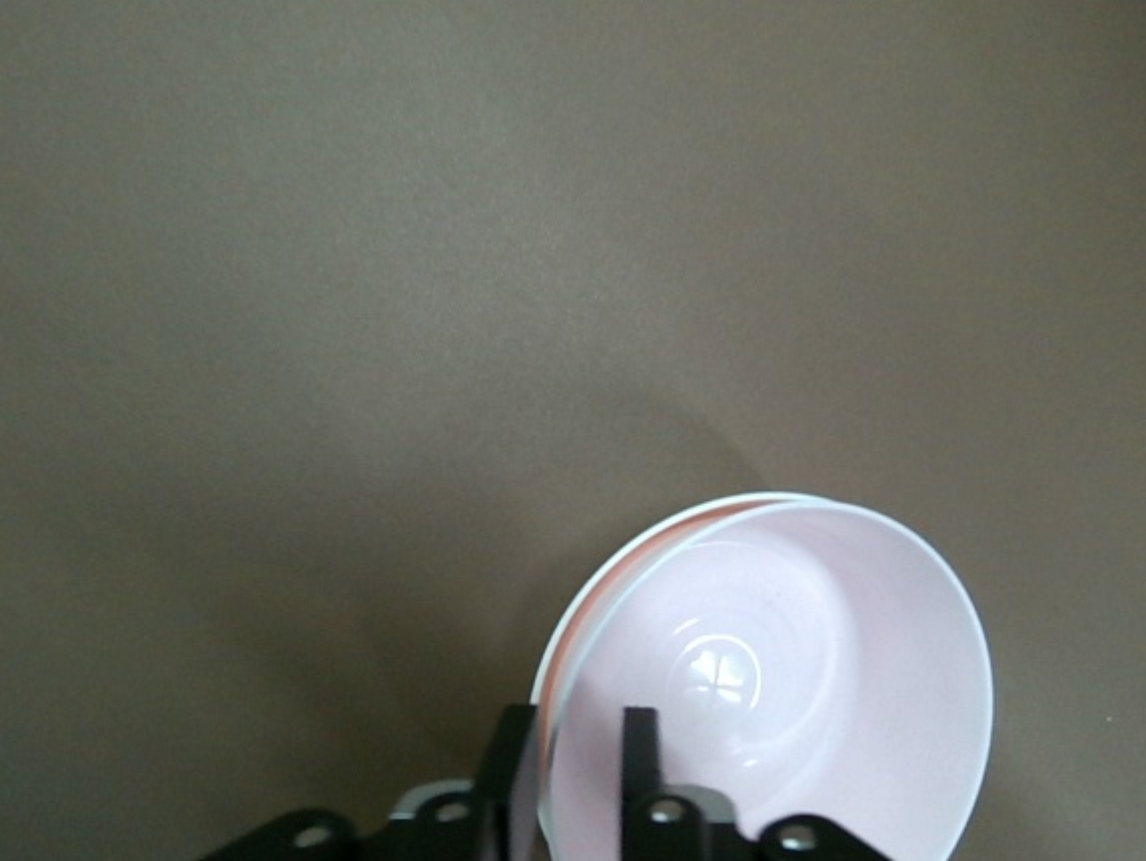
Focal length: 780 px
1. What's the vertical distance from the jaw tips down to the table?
About 6.1 cm.
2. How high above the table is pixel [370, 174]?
About 0.0 cm.
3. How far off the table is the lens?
About 22.0 cm.
